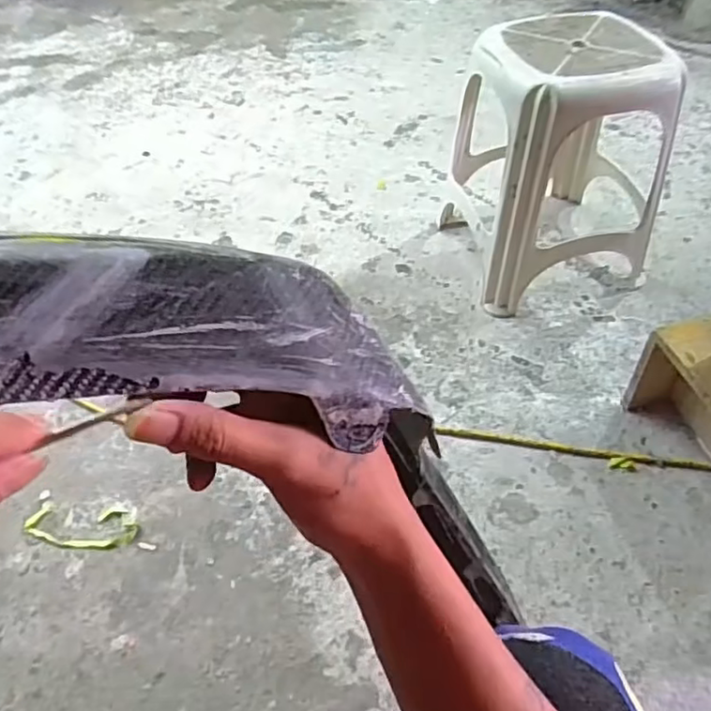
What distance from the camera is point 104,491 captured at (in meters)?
1.040

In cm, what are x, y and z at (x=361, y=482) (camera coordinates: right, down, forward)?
(0.3, 5.6, 27.9)

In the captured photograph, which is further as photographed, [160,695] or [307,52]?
[307,52]

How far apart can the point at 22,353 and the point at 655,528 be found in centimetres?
95.7

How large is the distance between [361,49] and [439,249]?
1215 mm

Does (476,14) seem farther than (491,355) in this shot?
Yes

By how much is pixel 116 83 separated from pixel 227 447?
220.0 centimetres

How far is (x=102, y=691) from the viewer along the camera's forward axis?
2.775ft

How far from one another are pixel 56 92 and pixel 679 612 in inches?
87.67

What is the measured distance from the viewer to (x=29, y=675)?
85.6cm

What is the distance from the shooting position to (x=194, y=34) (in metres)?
2.396

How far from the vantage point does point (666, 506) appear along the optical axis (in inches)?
38.33

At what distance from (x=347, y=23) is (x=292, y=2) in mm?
312

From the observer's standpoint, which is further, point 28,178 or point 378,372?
point 28,178

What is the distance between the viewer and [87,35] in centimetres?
237.9

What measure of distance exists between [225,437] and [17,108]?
216.6cm

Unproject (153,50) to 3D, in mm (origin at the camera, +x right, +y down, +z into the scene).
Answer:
(-741, -1120, 2293)

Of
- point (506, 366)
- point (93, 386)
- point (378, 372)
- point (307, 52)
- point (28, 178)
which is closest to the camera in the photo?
point (93, 386)

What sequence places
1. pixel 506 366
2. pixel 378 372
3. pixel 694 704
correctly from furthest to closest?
1. pixel 506 366
2. pixel 694 704
3. pixel 378 372

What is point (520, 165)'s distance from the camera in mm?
1080

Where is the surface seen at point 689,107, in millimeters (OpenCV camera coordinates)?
(1023, -759, 1886)

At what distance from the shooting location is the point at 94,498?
1.033m

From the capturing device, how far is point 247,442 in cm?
25.1
